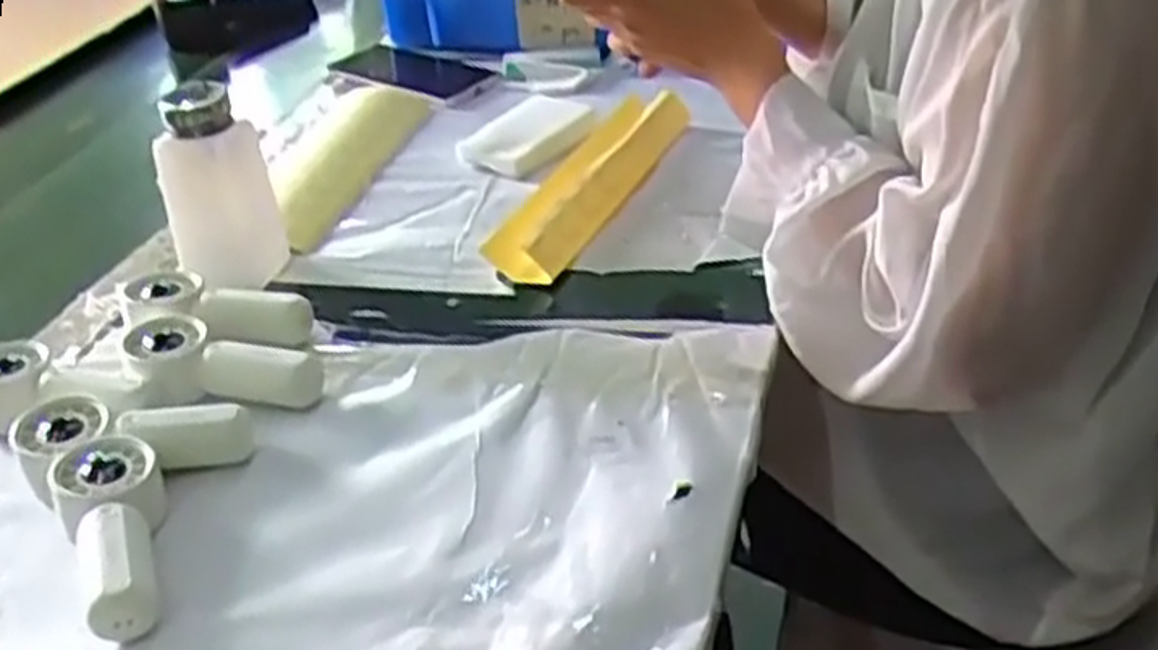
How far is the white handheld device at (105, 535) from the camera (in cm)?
52.1
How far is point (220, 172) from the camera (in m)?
0.679
